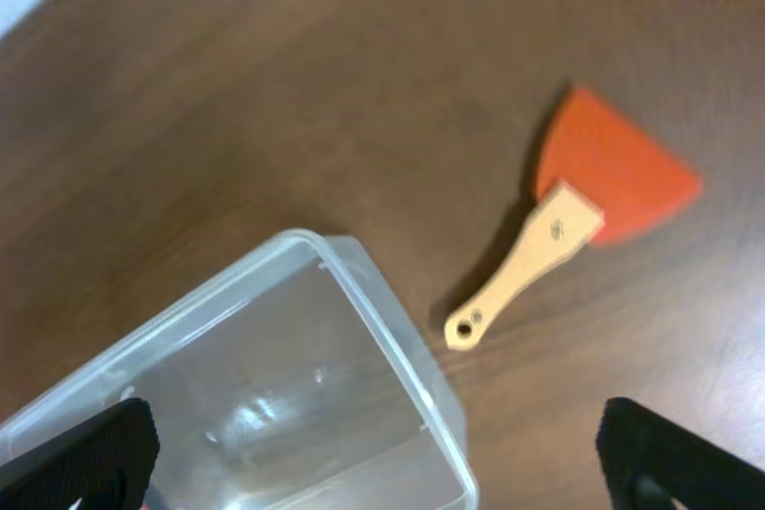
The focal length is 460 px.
**If the beige handle were pushed directly toward the centre of the photo, which way would it move in the image, right or left?**
left

**Ignoring the half of the frame that the beige handle is in, which half remains to look at, left or right?**
left

